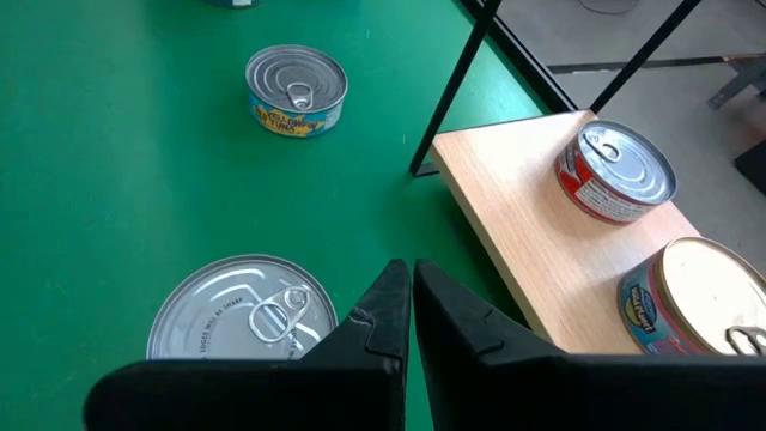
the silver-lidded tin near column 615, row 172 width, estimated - 8 cm.
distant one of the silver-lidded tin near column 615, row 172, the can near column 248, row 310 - The silver-lidded tin.
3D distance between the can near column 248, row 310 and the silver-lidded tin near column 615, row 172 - 28 cm.
